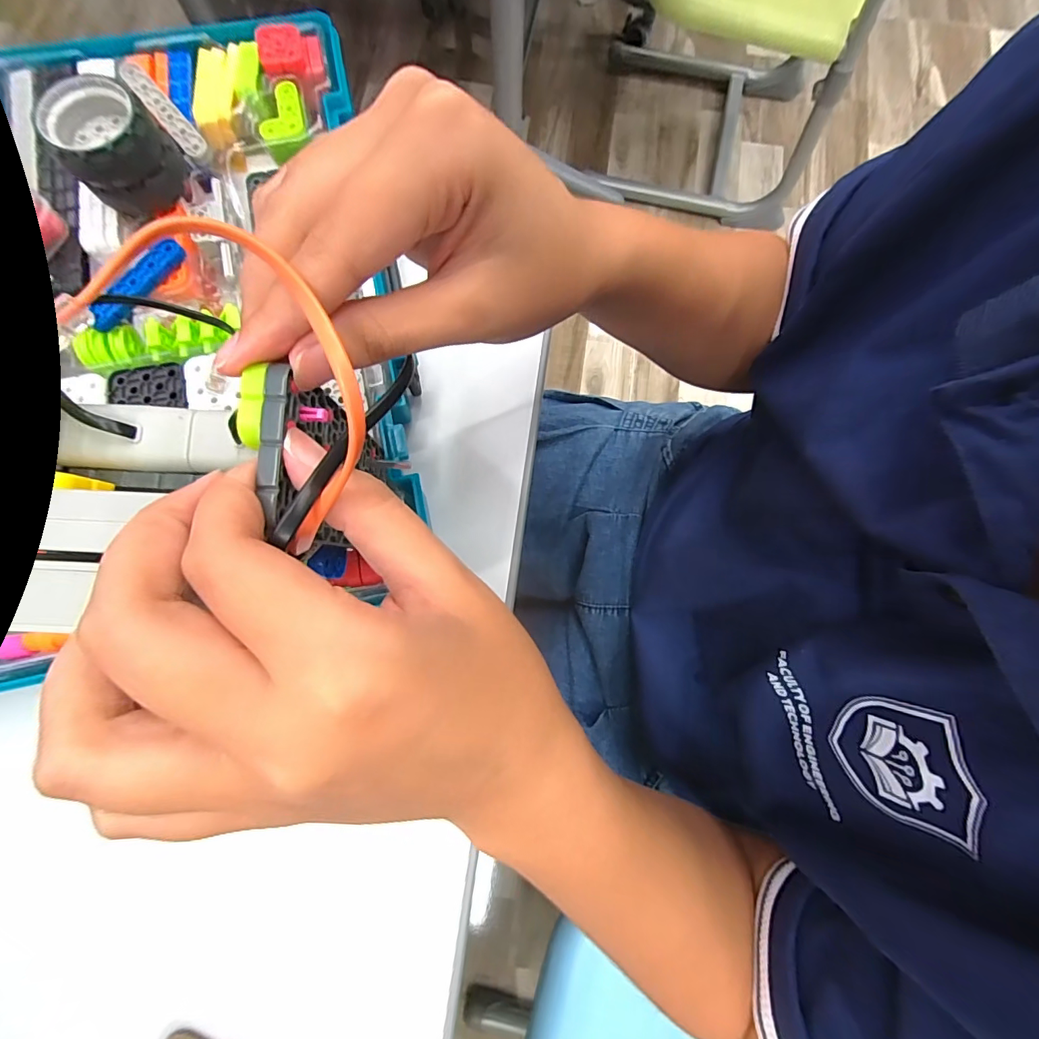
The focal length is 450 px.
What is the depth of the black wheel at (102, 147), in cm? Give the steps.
Edges: (58, 81), (169, 210)
Physical span ≈ 8.7 cm
Span in the image = √((169 − 58)² + (210 − 81)²) = 170 px
Distance from the camera = focal length × physical span / span in the image = 450 × 8.7 / 170 = 23.0 cm
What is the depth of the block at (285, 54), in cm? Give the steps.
Edges: (258, 52), (322, 52)
Physical span ≈ 3.8 cm
Span in the image = 322 − 258 = 64 px
Distance from the camera = focal length × physical span / span in the image = 450 × 3.8 / 64 = 26.7 cm
